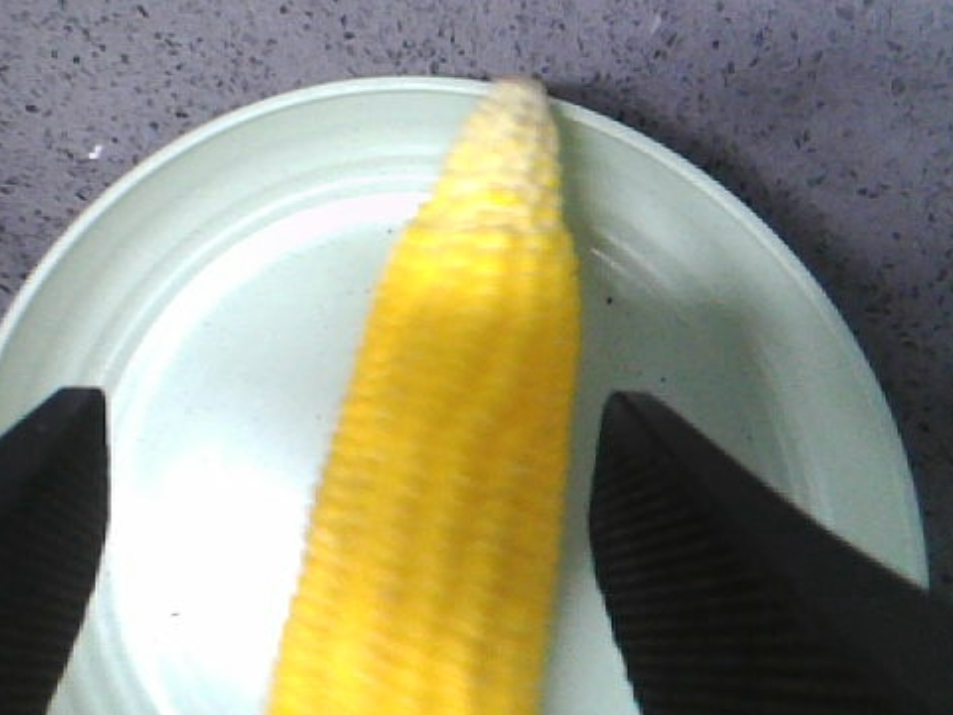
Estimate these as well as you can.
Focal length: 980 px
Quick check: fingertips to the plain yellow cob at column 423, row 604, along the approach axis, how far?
3.2 centimetres
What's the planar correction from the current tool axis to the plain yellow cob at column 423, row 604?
1.2 centimetres right / 5.2 centimetres down
